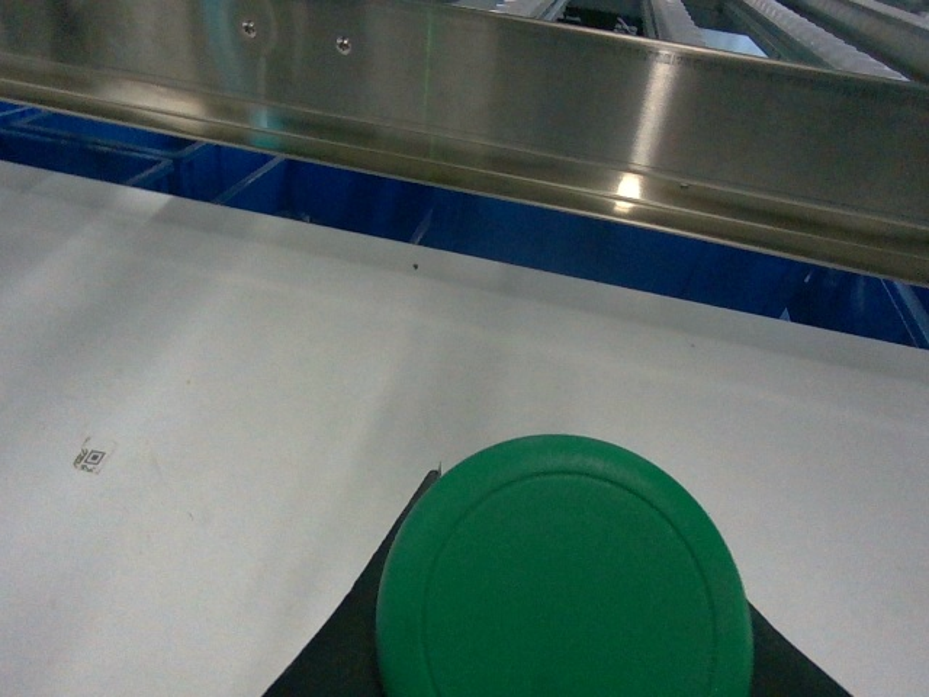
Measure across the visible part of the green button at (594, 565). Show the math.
Real span: about 4.0 cm
Edges: (385, 565), (735, 565)
Span in pixels = 735 - 385 = 350 px
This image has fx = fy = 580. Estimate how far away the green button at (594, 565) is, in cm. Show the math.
Depth = focal length * real span / span in pixels = 580 * 4.0 / 350 = 6.6 cm
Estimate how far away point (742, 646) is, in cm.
6.2
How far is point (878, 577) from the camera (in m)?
0.303
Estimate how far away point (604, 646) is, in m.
0.063
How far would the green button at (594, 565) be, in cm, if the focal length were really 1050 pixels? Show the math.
Depth = focal length * real span / span in pixels = 1050 * 4.0 / 350 = 12.0 cm
